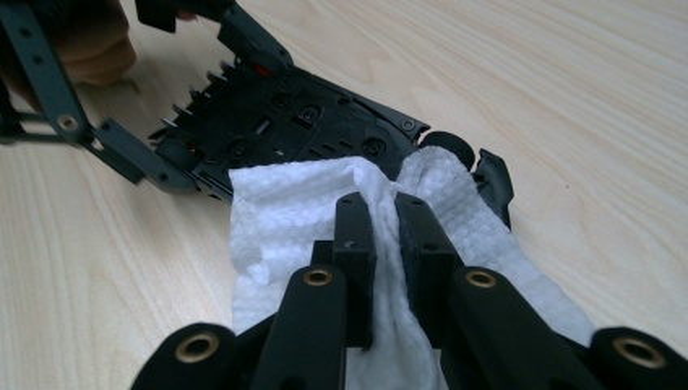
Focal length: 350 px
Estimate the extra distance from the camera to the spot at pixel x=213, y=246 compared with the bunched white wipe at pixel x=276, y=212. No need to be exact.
62 mm.
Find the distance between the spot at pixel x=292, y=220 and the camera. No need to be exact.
91 mm.
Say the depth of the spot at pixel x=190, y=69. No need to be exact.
228 mm.
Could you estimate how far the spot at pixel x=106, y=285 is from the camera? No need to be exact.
148 mm.
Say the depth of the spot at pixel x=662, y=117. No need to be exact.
166 mm.
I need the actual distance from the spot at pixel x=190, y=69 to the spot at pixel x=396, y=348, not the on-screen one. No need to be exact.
220 mm.
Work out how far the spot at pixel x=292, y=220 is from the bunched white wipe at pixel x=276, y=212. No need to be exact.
5 mm.
